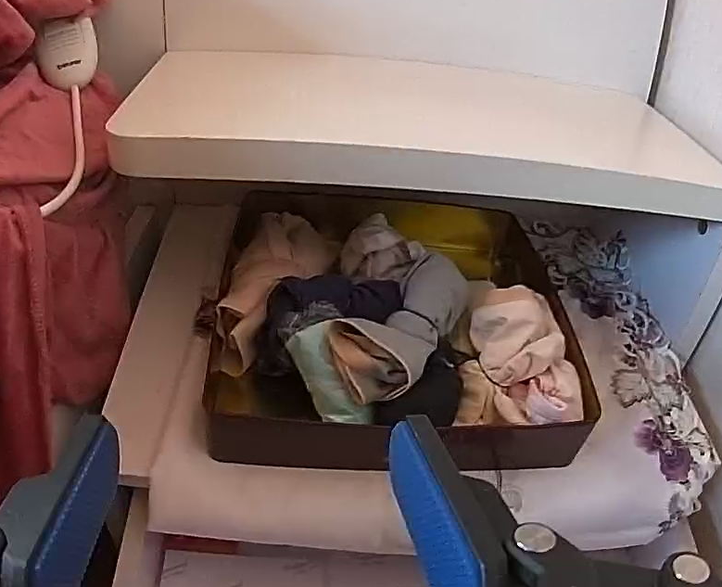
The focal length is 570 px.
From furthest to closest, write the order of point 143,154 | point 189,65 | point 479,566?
1. point 189,65
2. point 143,154
3. point 479,566

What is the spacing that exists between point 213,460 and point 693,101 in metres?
0.564

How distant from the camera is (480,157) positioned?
37.0 centimetres

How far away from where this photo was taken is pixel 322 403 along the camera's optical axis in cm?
38.4

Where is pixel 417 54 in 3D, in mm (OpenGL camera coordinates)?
(65, 243, -548)

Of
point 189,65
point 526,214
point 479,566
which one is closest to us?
point 479,566

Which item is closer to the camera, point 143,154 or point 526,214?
point 143,154

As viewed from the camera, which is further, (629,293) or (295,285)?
(629,293)

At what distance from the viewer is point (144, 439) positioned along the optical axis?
0.367 m

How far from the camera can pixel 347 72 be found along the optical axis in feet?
1.607

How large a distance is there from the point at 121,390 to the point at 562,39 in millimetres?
550

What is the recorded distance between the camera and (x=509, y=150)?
38.3cm

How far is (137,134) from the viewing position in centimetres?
34.0

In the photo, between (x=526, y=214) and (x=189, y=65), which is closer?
(x=189, y=65)

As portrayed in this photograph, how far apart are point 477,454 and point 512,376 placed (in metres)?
0.059

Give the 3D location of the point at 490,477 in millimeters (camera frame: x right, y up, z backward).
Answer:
(95, -129, -383)

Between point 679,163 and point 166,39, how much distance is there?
1.658ft

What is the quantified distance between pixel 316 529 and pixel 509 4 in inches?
20.27

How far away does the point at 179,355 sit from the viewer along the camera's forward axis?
0.433 metres

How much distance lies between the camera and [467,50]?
549 mm

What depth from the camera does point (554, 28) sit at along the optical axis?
1.763 feet

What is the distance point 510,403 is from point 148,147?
0.301 meters

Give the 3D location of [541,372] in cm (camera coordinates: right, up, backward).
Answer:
(13.2, -5.7, -39.5)
